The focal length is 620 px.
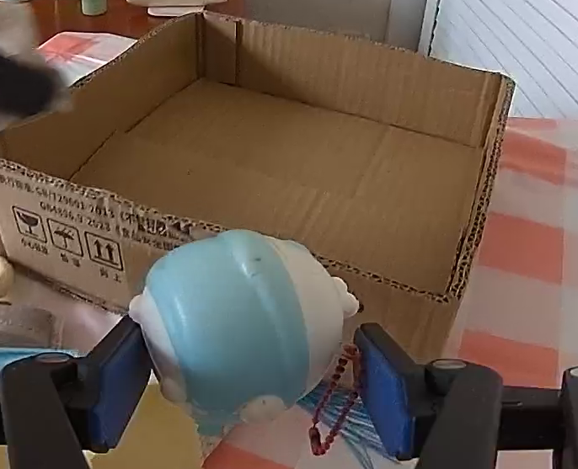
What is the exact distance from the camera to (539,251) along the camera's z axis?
1.260 feet

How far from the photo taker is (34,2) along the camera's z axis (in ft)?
2.644

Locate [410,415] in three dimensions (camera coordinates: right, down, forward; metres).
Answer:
(0.019, 0.028, 0.094)

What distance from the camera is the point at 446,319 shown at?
0.242 meters

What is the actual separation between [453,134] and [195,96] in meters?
0.203

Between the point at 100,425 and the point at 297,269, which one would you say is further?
the point at 297,269

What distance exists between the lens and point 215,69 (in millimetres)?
497

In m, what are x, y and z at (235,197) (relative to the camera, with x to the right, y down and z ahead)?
(-0.032, -0.022, 0.380)

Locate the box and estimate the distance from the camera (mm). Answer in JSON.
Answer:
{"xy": [301, 149], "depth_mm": 437}

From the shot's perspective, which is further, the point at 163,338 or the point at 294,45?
the point at 294,45

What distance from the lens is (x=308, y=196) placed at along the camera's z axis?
384mm

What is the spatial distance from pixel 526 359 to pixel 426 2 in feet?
2.877

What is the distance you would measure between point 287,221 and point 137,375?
9.86 inches

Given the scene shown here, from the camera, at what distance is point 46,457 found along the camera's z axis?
6.7cm

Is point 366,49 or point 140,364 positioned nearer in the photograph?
point 140,364

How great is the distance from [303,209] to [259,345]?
0.840ft

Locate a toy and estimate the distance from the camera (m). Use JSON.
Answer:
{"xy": [241, 326], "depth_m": 0.120}

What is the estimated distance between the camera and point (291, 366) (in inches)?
4.88

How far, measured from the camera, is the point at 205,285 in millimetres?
122
